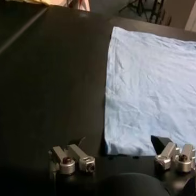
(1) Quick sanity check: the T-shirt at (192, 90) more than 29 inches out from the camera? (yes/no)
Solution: no
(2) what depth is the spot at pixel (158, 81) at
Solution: 14.4 inches
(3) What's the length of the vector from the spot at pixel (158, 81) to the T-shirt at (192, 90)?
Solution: 2.9 inches
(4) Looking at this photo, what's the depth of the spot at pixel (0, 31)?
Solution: 18.0 inches
